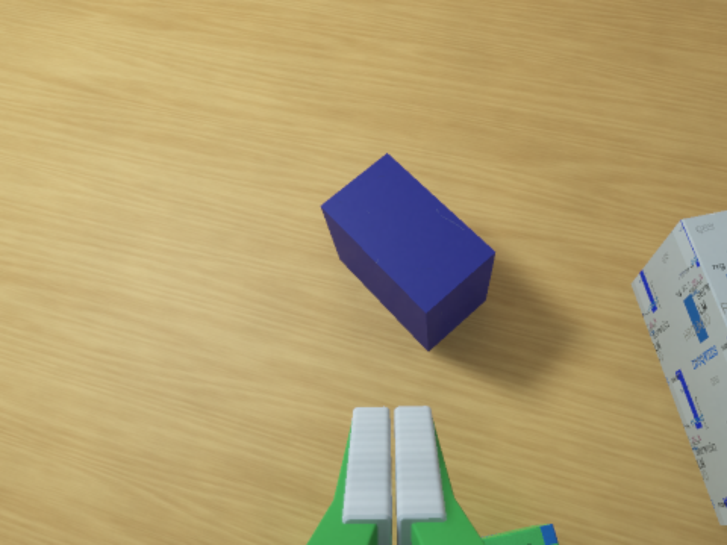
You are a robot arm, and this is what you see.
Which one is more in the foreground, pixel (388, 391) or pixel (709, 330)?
Pixel (709, 330) is closer.

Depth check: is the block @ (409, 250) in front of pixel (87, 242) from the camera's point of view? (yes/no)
Yes.

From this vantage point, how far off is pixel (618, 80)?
396 mm.

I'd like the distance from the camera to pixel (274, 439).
The depth is 331 mm.

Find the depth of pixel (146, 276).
That's 379 mm.

